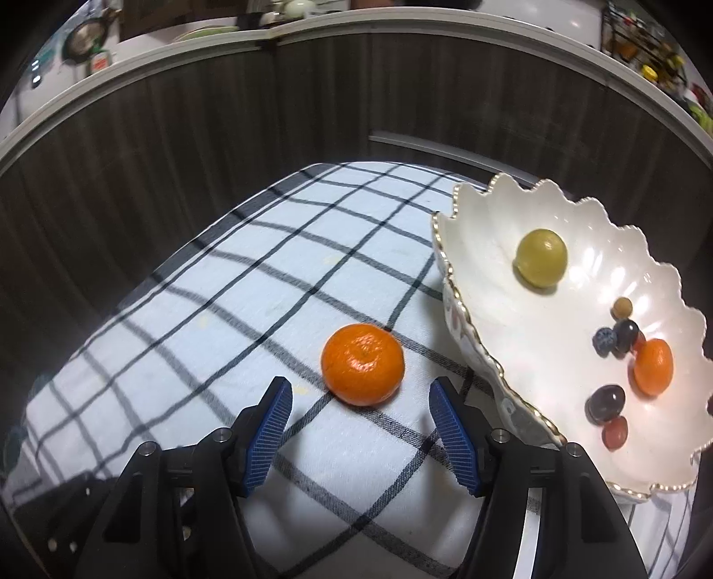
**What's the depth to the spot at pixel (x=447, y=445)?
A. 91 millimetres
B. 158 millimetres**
A. 91 millimetres

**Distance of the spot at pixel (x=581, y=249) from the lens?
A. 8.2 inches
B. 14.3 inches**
A. 8.2 inches

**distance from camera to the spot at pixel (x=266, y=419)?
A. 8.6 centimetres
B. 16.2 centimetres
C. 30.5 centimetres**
A. 8.6 centimetres

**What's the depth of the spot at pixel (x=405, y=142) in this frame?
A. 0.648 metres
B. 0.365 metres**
A. 0.648 metres

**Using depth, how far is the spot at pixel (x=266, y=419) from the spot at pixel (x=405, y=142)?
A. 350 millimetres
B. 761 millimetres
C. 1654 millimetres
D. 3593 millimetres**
B. 761 millimetres

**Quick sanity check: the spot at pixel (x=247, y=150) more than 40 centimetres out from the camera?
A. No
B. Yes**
B. Yes

